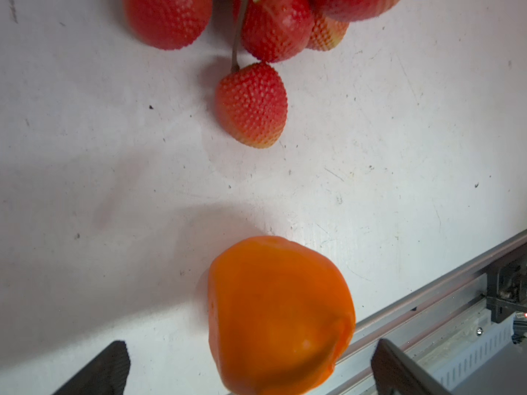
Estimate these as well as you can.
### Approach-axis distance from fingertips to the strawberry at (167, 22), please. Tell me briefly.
0.063 meters along the approach axis.

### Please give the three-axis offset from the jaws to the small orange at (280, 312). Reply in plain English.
0.014 meters right, 0.013 meters up and 0.009 meters forward to reach the small orange at (280, 312).

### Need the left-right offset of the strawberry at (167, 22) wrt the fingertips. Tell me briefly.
Looks like 0.031 meters left.

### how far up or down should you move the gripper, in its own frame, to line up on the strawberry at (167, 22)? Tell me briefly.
Should be 0.109 meters up.

